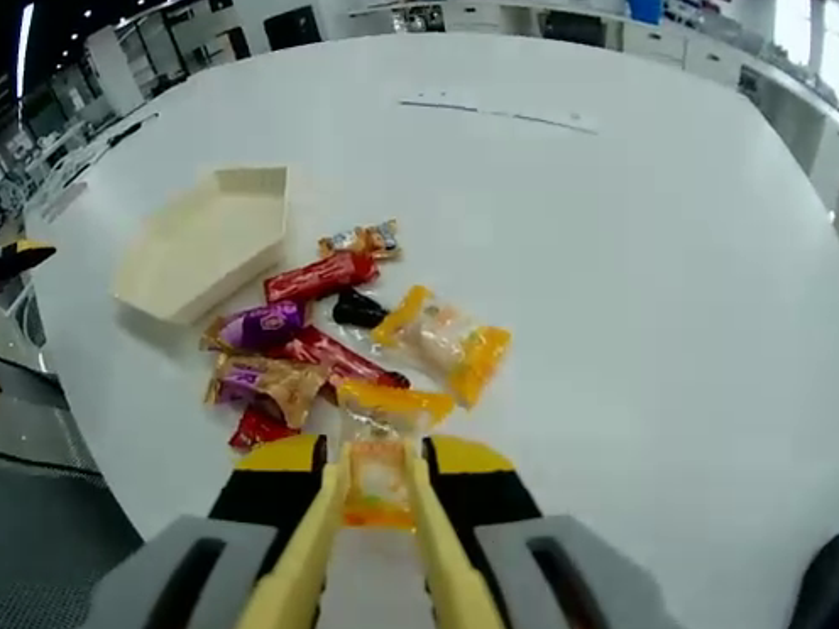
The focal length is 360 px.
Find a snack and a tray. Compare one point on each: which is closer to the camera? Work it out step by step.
Snack: pixel (460, 349), depth ≈ 19.5 cm
Tray: pixel (212, 239), depth ≈ 33.7 cm
Compare the depths: 19.5 < 33.7
Closer: snack
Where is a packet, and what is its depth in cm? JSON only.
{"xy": [279, 386], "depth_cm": 19.1}
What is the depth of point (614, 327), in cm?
19.4
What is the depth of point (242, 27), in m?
2.59
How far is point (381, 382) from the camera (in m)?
0.20
